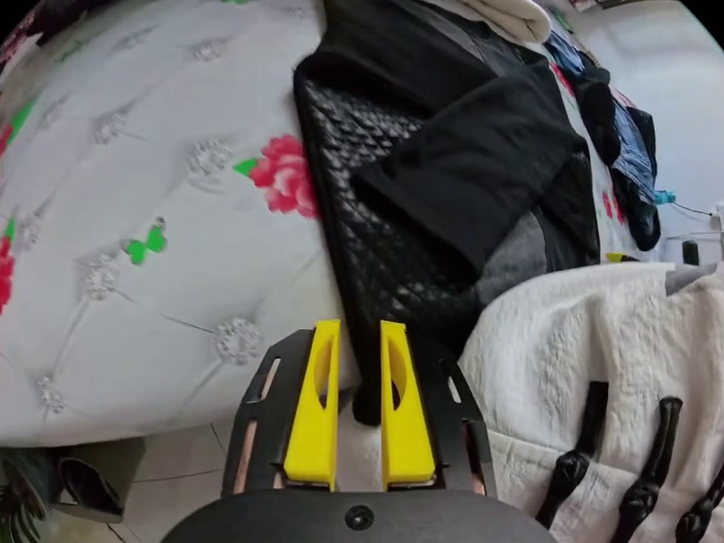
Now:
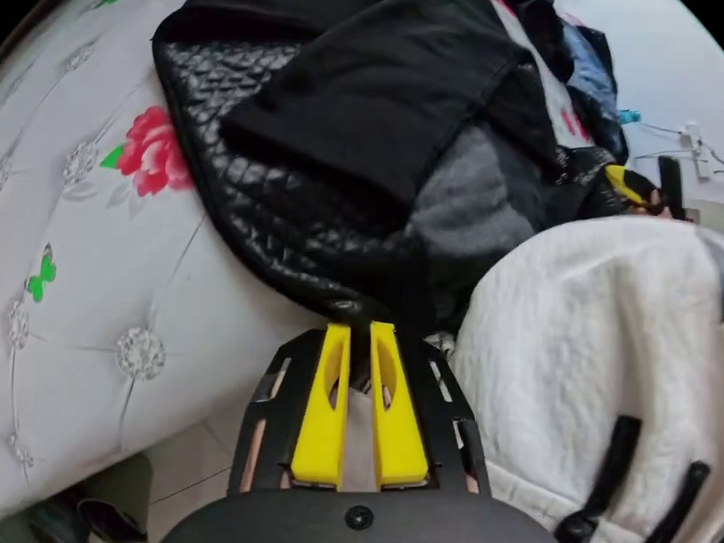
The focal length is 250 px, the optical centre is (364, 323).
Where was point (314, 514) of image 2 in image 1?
on the gripper
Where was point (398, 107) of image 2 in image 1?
[479, 192]
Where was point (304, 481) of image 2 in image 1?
on the gripper
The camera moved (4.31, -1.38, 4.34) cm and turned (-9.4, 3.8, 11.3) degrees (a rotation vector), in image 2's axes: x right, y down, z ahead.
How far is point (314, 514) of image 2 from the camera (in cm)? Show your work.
Match in image 1: it moves with the camera, so can't triangulate
Depth ≈ 4.6 cm
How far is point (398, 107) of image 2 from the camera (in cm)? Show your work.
Match in image 1: (479, 192)
Lens distortion: too large to triangulate
Depth ≈ 15.1 cm
